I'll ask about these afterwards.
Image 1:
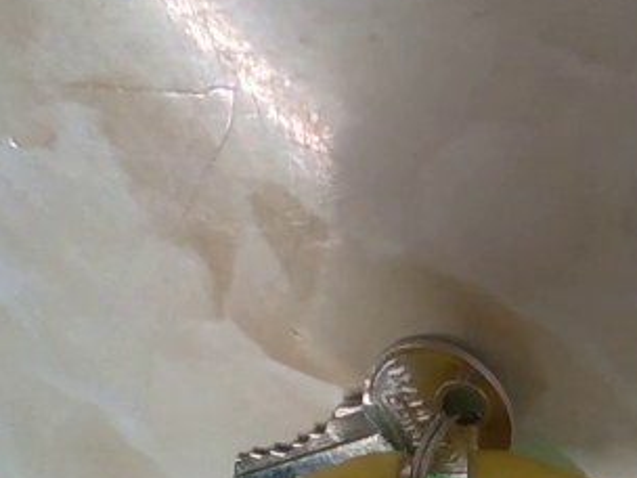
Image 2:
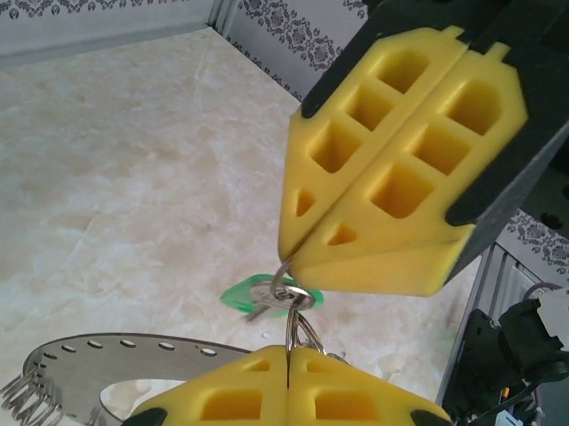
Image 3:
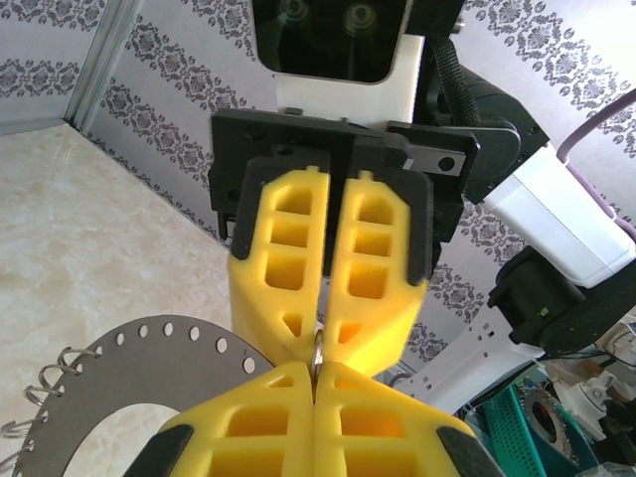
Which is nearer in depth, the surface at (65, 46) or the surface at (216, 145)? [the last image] the surface at (216, 145)
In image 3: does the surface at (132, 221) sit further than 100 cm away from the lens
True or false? false
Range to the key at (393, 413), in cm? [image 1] 10 cm
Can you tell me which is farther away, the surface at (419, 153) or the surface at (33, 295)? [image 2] the surface at (33, 295)
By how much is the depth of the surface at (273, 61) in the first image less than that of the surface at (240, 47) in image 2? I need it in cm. 82 cm
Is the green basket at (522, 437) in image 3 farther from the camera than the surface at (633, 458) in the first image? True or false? true
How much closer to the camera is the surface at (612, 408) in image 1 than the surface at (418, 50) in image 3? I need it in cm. 4 cm
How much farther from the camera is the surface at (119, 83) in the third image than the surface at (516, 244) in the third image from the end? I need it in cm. 69 cm
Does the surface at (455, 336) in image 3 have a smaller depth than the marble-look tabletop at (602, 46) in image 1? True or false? false
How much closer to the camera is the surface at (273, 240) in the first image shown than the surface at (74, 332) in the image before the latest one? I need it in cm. 27 cm
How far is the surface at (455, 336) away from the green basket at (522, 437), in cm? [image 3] 23 cm
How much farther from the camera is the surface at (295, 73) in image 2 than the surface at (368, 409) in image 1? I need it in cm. 75 cm
